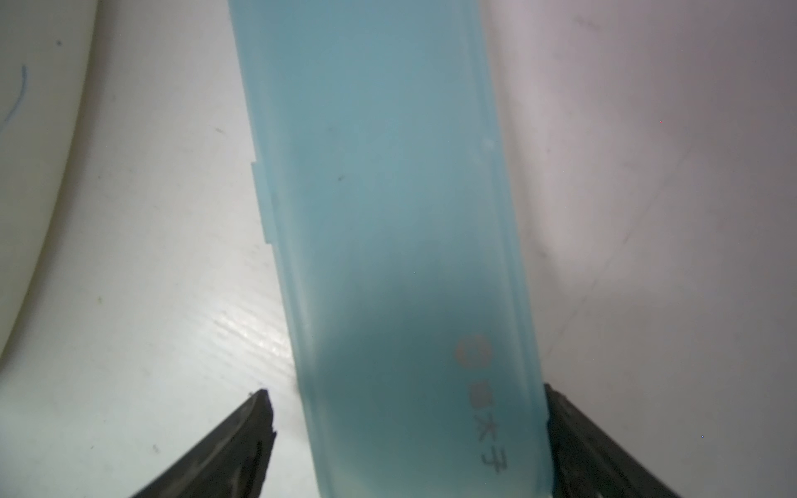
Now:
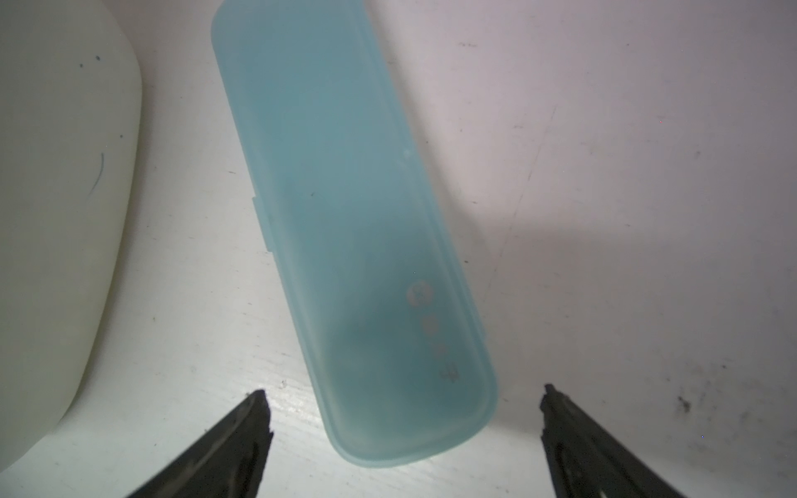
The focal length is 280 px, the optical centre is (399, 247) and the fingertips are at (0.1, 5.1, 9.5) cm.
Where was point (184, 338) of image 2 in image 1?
[137, 333]
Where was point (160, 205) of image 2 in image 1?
[117, 152]
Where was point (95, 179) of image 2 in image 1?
[11, 104]
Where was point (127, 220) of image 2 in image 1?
[71, 162]
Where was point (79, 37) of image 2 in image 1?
out of view
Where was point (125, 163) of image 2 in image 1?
[66, 84]
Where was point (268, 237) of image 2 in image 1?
[268, 223]
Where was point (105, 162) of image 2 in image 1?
[29, 79]
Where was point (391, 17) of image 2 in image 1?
out of view
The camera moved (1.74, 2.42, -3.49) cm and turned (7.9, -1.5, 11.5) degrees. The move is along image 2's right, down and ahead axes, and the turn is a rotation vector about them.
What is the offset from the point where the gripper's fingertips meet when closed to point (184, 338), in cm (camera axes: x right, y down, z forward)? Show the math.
Match in image 1: (137, 333)
Lens distortion: small
With the camera's turn undone = (137, 333) rotated by (-7.9, 1.5, -11.5) degrees = (161, 428)
Disparity in y = 428 - 338 = 90 px
Pixels from centre = 428 - 247 = 181 px
Depth = (focal length × move down - pixels from centre × move ahead) / disparity = (280 × 2.42 - 181 × (-3.49)) / 90 = (677.6 - (-631.69)) / 90 = 1309.29 / 90 = 14.5 cm
Right of the camera ≈ -11.1 cm
Down from the camera ≈ 4.4 cm
Offset = (right, down, depth) - fingertips = (-11.1, 4.4, 14.5) - (0.1, 5.1, 9.5) = (-11.2, -0.7, 5.0) cm
Is that point where the fingertips would close? no
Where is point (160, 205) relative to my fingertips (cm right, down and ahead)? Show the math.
Match in image 1: (117, 152)
Lens distortion: small
With the camera's turn undone = (117, 152) rotated by (-7.9, 1.5, -11.5) degrees = (129, 249)
Disparity in y = 249 - 205 = 44 px
Pixels from centre = 249 - 247 = 2 px
Depth = (focal length × move down - pixels from centre × move ahead) / disparity = (280 × 2.42 - 2 × (-3.49)) / 44 = (677.6 - (-6.98)) / 44 = 684.58 / 44 = 15.6 cm
Right of the camera ≈ -13.4 cm
Down from the camera ≈ -2.2 cm
Offset = (right, down, depth) - fingertips = (-13.4, -2.2, 15.6) - (0.1, 5.1, 9.5) = (-13.5, -7.3, 6.1) cm
Is that point where the fingertips would close? no
